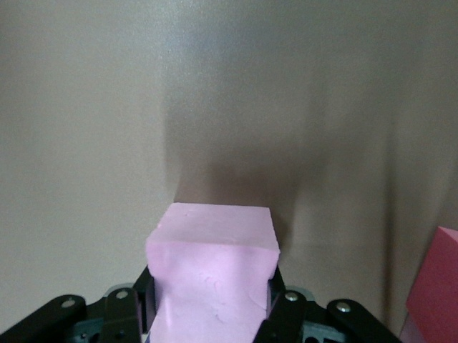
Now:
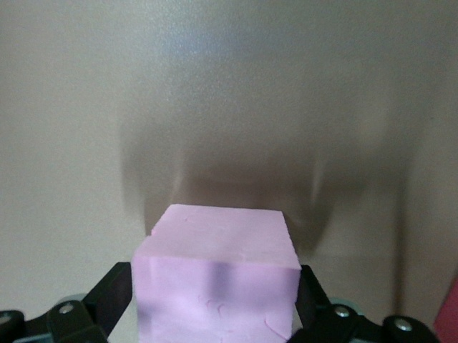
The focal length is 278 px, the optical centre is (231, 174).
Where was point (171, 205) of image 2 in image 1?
[172, 203]
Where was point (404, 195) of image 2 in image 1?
[377, 190]
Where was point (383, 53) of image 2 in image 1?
[351, 68]
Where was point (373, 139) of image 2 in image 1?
[346, 142]
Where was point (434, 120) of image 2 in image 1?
[399, 124]
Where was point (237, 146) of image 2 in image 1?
[228, 151]
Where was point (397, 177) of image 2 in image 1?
[370, 175]
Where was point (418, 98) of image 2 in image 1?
[383, 105]
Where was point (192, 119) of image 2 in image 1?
[189, 130]
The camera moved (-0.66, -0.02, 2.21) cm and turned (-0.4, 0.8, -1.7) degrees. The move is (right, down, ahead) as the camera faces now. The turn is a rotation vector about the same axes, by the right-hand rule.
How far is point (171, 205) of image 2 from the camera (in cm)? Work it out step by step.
Match in image 1: (172, 203)
Lens distortion: small
With the camera's turn undone = (172, 203) rotated by (0.4, -0.8, 1.7) degrees = (167, 199)
Disparity in y = 199 − 205 = -6 px, too small to triangulate
Estimated depth ≈ 15.6 cm
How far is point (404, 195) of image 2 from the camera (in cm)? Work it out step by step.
Match in image 1: (377, 190)
Lens distortion: small
With the camera's turn undone = (377, 190) rotated by (0.4, -0.8, 1.7) degrees = (372, 192)
Disparity in x = 372 − 404 = -32 px
Pixels from centre = 372 − 231 = 141 px
Depth = (focal length × move right − pixels from centre × move ahead) ÷ disparity = (278 × (-0.66) − 141 × 2.21) ÷ (-32) = (-183.48 − 311.61) ÷ (-32) = -495.09 ÷ (-32) = 15.5 cm
